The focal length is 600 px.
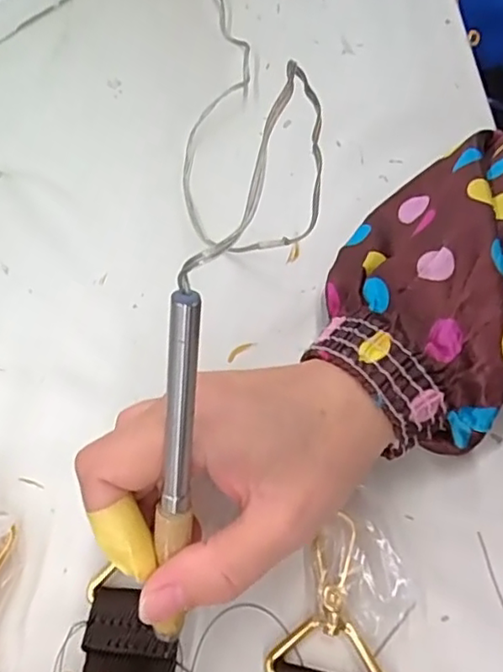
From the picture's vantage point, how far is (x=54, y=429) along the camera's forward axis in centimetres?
28.5

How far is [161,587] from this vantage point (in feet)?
0.649

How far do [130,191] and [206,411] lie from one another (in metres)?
0.201

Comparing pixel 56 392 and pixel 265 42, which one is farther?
pixel 265 42

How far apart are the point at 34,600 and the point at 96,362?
0.105 m

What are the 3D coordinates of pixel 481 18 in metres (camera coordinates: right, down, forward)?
(0.456, -0.627, 1.138)

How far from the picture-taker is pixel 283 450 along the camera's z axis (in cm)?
20.7

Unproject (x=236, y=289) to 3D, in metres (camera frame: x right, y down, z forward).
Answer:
(-0.008, -0.026, 0.320)

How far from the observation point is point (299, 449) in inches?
8.23

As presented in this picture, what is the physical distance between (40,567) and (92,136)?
0.263m

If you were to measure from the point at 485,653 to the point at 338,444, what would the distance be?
0.310 ft

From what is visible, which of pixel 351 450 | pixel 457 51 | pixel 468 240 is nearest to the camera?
pixel 351 450

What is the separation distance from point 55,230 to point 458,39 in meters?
0.310

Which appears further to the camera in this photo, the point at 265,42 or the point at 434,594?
the point at 265,42

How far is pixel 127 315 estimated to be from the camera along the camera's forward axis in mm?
314

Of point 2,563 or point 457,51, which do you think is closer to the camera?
point 2,563

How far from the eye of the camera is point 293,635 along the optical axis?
0.237 meters

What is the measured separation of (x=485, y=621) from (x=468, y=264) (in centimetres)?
13.3

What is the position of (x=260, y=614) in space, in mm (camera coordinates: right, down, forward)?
(3, 106, 246)

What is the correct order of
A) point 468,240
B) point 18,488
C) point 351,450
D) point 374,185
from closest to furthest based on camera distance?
point 351,450 < point 468,240 < point 18,488 < point 374,185

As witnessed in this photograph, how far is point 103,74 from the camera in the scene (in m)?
0.416

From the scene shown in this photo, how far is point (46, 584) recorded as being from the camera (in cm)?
25.5

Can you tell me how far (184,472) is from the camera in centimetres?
19.7
